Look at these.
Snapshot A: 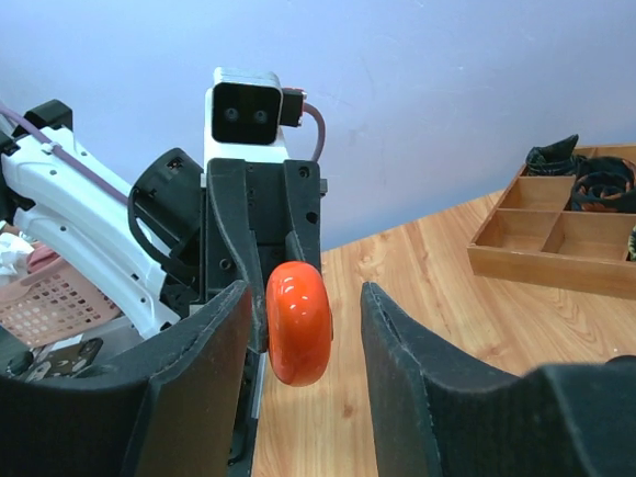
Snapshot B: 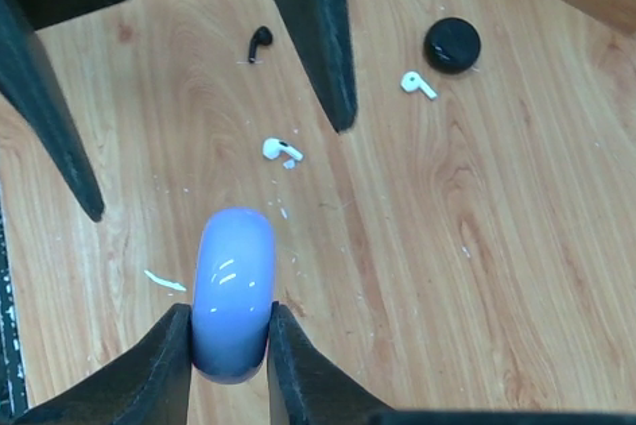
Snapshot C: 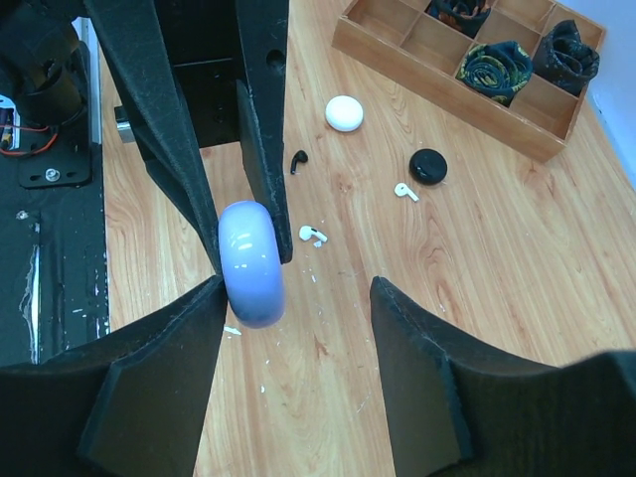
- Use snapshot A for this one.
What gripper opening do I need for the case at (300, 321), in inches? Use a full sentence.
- To fit around the case at (300, 321), the fingers should spread 1.0 inches.
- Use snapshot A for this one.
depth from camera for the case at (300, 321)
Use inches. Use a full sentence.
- From where the picture was taken, the case at (300, 321) is about 6.0 inches away.
